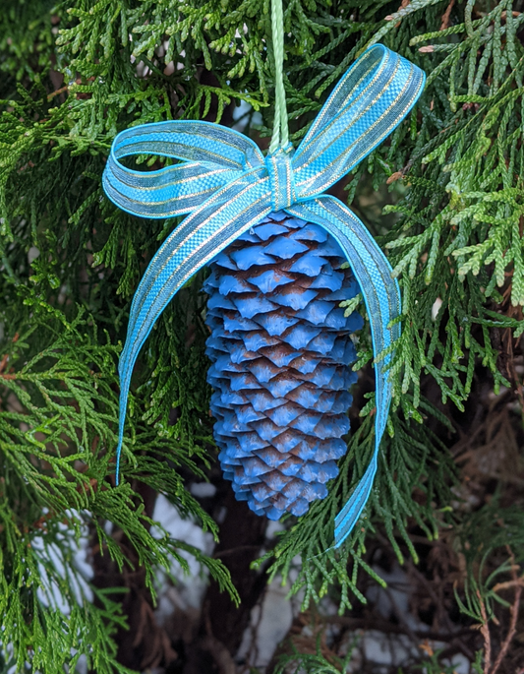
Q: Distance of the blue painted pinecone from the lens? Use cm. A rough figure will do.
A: 31 centimetres.
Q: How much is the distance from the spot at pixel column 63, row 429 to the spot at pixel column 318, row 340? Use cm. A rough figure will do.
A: 11 centimetres.
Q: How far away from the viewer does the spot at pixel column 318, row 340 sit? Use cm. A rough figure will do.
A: 31 centimetres.
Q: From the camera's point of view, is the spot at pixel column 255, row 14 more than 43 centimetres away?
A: No.
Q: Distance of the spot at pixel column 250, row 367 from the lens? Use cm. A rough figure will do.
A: 31 centimetres.
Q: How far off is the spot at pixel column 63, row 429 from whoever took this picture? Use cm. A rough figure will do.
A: 36 centimetres.
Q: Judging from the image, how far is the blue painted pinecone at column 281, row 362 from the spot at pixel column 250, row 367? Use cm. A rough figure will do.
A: 1 centimetre.
